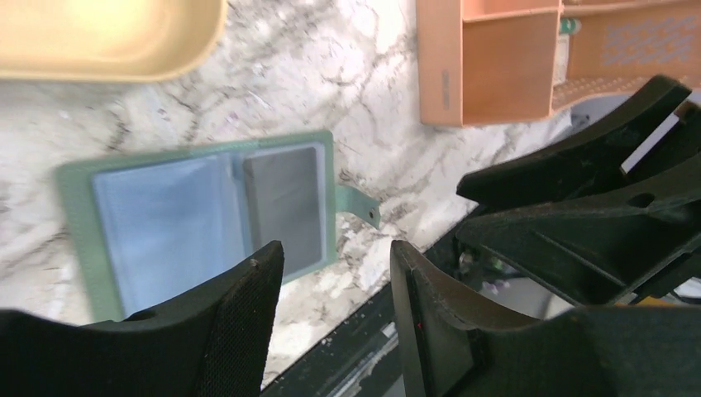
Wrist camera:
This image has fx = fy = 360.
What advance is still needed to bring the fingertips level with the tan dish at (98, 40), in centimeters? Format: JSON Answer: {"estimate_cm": 7.5}
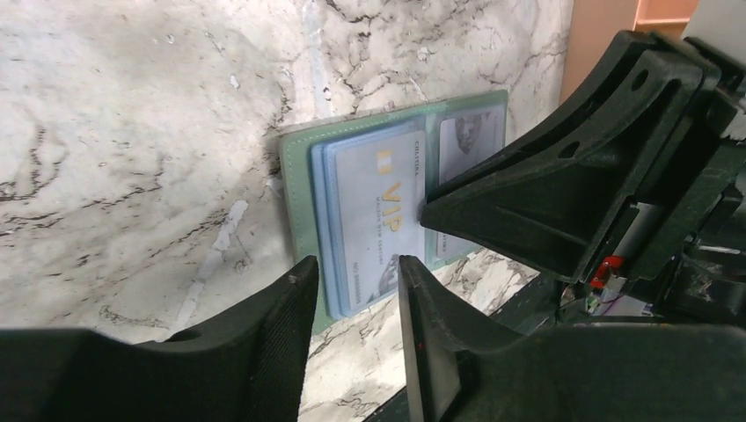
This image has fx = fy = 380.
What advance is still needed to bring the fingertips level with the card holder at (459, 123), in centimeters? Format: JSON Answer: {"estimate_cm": 9.5}
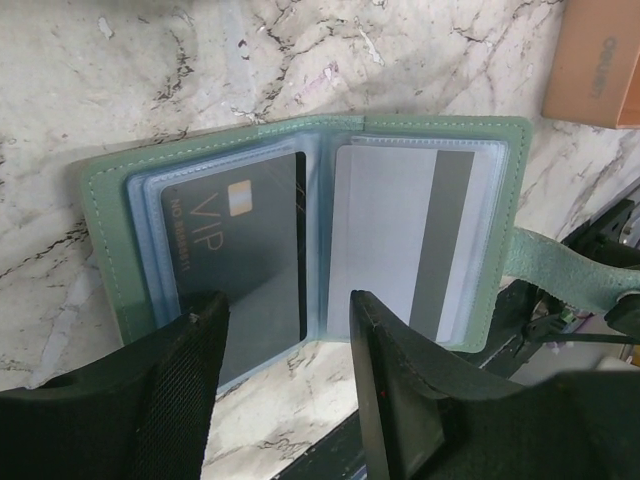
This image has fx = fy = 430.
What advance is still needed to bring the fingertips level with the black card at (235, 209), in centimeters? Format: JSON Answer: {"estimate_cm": 1.7}
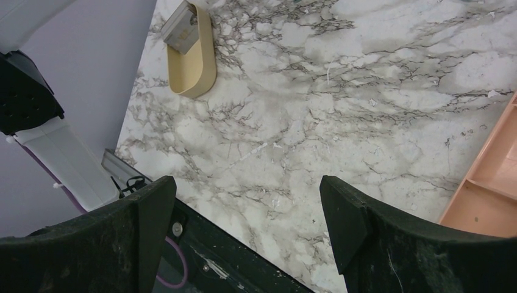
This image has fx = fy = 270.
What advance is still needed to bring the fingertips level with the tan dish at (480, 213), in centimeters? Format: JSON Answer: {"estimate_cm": 4.0}
